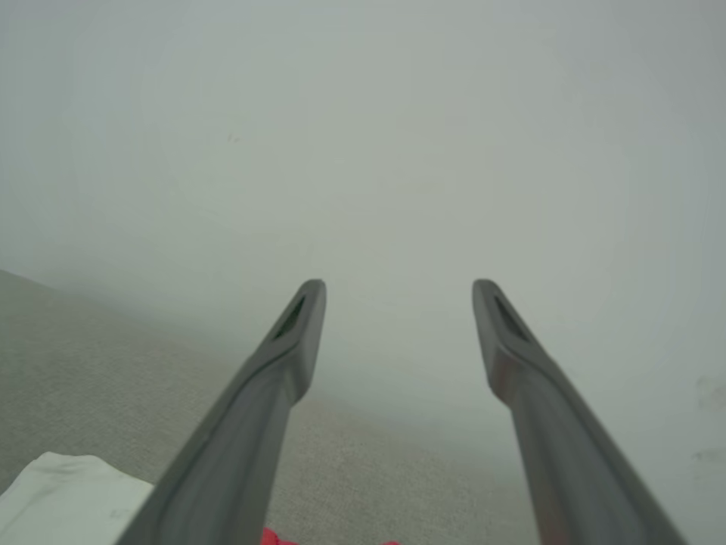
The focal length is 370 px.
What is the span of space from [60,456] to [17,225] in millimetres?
735

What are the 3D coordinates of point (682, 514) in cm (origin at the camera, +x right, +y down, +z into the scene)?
(44.6, 34.0, 45.9)

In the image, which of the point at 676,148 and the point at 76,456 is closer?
the point at 76,456

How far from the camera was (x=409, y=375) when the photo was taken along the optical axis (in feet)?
1.82

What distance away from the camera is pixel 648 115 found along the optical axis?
0.37 m

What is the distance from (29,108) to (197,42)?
1.326 feet

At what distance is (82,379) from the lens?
14.81 inches

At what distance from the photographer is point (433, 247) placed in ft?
1.62

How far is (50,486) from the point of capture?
0.27 metres

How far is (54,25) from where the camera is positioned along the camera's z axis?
2.068ft

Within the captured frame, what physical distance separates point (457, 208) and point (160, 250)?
0.52 m

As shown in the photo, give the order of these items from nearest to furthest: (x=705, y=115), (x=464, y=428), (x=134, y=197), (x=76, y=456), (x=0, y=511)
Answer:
(x=0, y=511) → (x=76, y=456) → (x=705, y=115) → (x=464, y=428) → (x=134, y=197)

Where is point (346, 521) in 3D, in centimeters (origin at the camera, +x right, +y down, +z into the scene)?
(-1.3, 19.6, 28.9)

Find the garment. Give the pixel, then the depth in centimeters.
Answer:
(55, 492), 26.5 centimeters

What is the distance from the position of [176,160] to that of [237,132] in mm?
127

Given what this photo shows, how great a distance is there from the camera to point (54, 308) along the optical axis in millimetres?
490

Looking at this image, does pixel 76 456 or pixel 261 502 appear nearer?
pixel 261 502

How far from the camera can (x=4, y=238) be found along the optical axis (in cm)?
81.8
